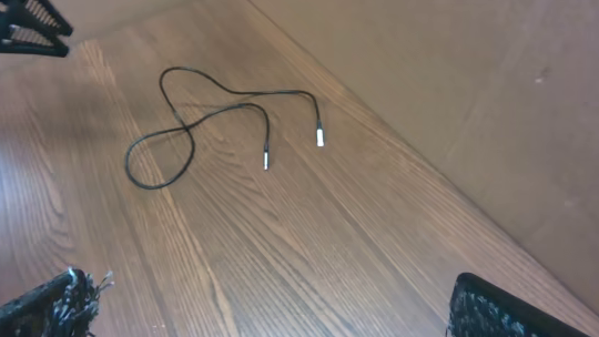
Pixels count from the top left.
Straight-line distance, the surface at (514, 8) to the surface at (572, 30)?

5.8 centimetres

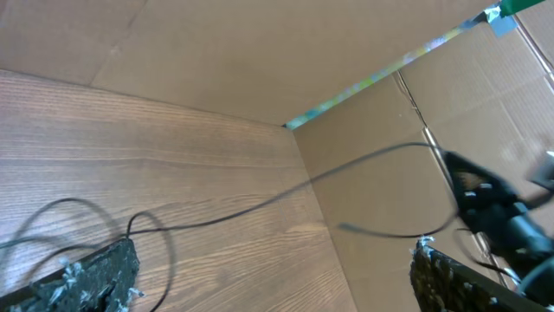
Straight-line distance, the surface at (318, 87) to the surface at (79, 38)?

62.5 centimetres

